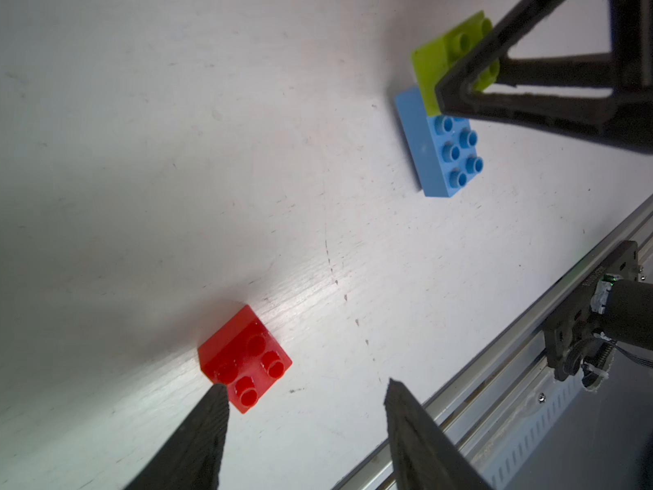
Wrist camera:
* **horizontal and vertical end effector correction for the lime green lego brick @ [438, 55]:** 0.061 m to the right and 0.104 m up.
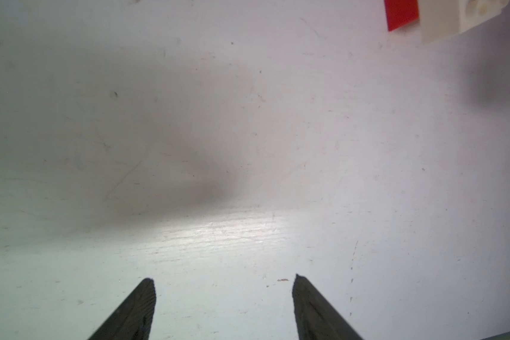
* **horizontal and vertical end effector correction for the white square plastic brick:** 0.122 m to the right and 0.111 m up.
